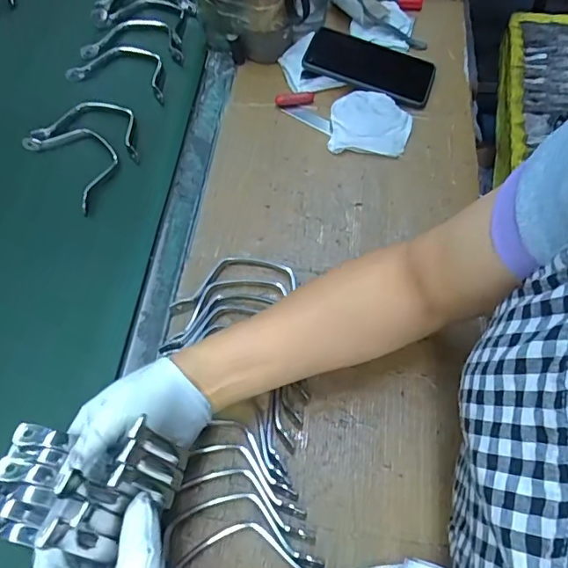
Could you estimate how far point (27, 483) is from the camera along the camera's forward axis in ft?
1.113

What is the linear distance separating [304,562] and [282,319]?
192 mm

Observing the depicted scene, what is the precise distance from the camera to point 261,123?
63.0 centimetres

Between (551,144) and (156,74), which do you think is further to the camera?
(156,74)

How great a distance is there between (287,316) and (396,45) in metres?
0.466

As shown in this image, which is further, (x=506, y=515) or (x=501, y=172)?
(x=501, y=172)

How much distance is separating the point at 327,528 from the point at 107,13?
2.462ft

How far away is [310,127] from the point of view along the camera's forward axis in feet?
2.055

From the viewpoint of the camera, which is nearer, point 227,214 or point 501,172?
point 227,214

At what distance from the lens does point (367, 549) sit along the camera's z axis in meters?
0.399

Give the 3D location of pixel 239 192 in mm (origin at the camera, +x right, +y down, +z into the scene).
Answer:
(-52, -107, 581)

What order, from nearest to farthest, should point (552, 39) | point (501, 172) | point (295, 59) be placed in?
point (295, 59) < point (501, 172) < point (552, 39)

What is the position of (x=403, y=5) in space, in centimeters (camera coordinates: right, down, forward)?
(16.9, -39.5, 70.3)

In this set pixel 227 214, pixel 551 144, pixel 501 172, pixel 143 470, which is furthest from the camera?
pixel 501 172

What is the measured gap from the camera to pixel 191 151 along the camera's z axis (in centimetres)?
60.8

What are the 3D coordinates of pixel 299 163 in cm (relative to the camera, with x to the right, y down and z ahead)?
(1.9, -14.6, 59.7)

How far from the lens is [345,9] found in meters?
0.688

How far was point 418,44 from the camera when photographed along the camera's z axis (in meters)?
0.671

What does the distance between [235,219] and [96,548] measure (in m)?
0.368

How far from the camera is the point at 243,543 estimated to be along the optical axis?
15.83 inches

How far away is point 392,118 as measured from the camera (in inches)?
23.75

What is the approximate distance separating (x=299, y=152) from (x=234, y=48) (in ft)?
0.610
